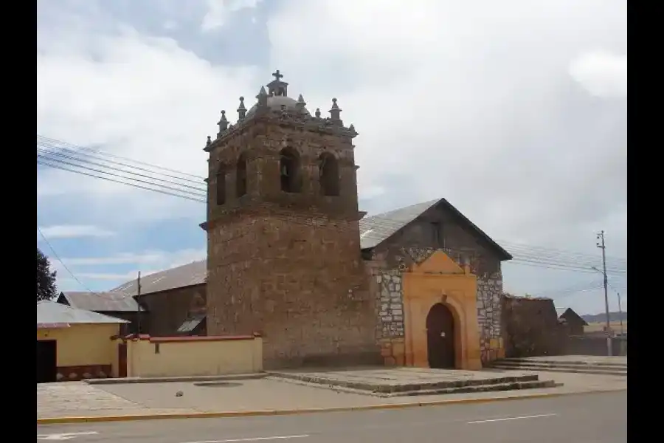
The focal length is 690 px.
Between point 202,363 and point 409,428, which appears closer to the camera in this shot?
point 409,428

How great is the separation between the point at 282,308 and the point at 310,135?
6262mm

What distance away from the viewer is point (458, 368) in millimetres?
25828

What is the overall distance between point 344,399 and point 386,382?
73.2 inches

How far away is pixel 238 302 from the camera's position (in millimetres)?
23578

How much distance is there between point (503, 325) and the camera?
27766 millimetres

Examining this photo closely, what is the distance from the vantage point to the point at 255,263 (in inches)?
894

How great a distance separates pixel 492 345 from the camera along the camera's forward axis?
27.1m

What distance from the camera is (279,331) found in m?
22.4

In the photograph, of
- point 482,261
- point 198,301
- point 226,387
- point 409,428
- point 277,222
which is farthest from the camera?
point 198,301

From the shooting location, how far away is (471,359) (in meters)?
26.1

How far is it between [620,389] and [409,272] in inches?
339

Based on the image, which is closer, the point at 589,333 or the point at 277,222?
the point at 277,222

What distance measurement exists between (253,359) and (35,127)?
20.6 metres

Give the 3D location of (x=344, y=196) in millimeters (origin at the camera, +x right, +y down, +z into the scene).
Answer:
(468, -895, 24812)

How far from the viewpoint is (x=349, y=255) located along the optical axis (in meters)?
24.3

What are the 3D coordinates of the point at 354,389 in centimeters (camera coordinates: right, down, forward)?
(57, 425, 1734)

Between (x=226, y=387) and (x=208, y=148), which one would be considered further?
(x=208, y=148)

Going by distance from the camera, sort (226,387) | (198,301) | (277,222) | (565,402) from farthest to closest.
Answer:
(198,301) > (277,222) > (226,387) > (565,402)

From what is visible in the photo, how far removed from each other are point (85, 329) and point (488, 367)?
14937mm

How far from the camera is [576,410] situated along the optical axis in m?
13.3

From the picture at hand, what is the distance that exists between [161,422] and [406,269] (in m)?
14.2

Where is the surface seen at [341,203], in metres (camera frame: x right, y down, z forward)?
(0.33, -0.65, 24.66)
